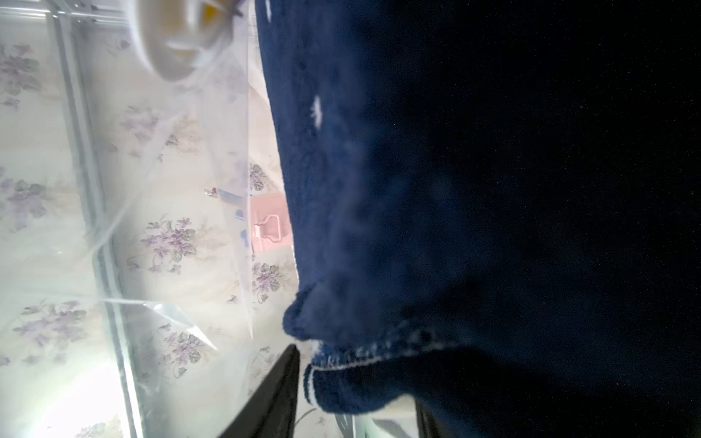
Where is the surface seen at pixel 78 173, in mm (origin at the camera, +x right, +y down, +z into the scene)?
(-520, -79, 466)

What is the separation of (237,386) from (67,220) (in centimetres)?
46.5

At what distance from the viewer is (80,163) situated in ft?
1.507

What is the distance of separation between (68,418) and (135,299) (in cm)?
21.9

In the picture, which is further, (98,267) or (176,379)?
(176,379)

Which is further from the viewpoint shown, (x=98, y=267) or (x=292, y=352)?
(x=98, y=267)

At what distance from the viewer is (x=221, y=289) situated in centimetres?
56.0

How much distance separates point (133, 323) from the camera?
1.628 feet

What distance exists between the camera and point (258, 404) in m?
0.065

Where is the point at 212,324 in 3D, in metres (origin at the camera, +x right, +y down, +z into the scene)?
(-0.313, 0.224, 0.551)

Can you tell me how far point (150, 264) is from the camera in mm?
514

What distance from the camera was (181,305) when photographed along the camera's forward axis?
531mm

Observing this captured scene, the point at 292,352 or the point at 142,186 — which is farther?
the point at 142,186

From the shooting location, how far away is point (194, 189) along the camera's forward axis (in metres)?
0.546

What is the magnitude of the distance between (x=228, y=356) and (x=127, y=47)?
0.656m

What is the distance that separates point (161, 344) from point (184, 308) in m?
0.075

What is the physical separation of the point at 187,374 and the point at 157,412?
78 millimetres

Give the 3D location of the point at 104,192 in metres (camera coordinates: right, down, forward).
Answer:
(-0.483, -0.046, 0.479)

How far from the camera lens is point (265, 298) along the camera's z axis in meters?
0.593

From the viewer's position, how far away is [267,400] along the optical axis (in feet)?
0.220

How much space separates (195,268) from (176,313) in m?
0.094
